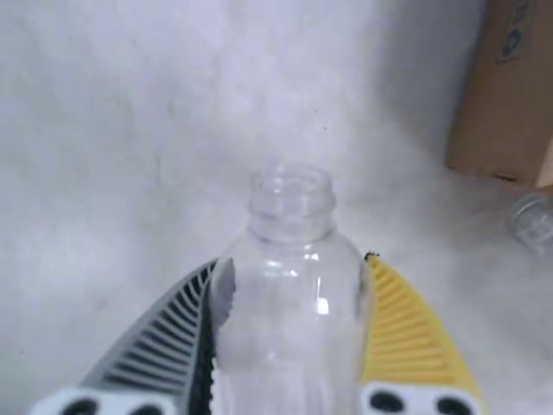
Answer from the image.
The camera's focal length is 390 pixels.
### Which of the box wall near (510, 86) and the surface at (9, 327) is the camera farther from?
Of the box wall near (510, 86) and the surface at (9, 327), the one with the larger depth is the surface at (9, 327).

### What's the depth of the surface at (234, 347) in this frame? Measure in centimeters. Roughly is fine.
The camera sees the surface at (234, 347) at a depth of 10 centimeters.

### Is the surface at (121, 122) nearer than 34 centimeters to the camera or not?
yes

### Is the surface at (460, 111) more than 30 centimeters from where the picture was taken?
no

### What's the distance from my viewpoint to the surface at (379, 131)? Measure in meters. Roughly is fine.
Along the camera's viewing axis, the surface at (379, 131) is 0.14 meters out.

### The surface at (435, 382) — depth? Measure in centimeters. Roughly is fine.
The distance between the lens and the surface at (435, 382) is 8 centimeters.

